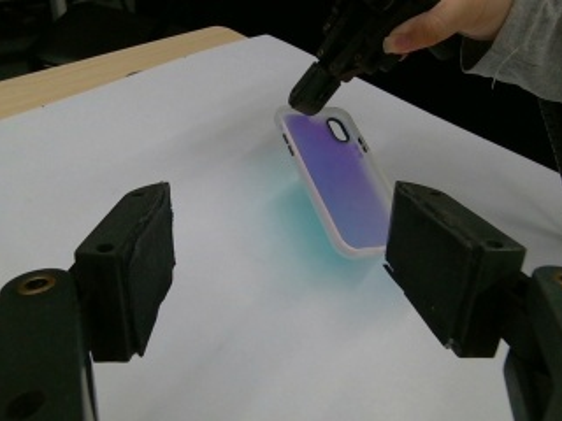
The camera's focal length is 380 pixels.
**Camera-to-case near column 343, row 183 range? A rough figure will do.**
roughly 31 cm

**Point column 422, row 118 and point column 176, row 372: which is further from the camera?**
point column 422, row 118

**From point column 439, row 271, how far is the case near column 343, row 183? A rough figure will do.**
roughly 22 cm

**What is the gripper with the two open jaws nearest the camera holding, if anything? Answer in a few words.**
Nothing, its jaws are empty.

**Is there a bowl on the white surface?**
No, there isn't.

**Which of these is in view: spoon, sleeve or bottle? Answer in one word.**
Sleeve

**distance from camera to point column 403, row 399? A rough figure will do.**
roughly 25 cm

